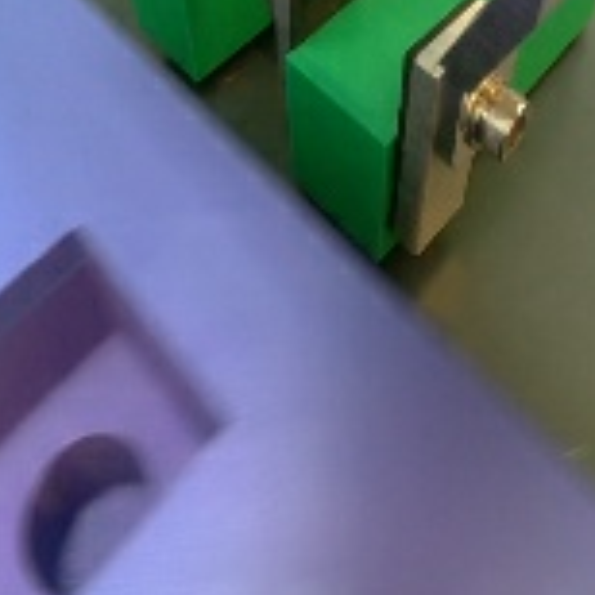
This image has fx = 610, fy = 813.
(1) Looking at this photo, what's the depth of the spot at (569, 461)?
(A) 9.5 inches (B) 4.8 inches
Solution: (B) 4.8 inches
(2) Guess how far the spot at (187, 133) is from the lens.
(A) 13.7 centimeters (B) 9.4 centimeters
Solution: (B) 9.4 centimeters
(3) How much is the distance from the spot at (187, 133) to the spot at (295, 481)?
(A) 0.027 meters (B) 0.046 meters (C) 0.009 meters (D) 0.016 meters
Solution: (B) 0.046 meters
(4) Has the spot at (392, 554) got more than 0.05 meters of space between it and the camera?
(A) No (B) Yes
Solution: (B) Yes
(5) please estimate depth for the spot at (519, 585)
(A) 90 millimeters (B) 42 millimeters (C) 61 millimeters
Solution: (C) 61 millimeters
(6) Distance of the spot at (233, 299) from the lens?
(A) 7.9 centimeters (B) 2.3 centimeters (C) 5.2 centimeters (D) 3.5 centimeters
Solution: (A) 7.9 centimeters
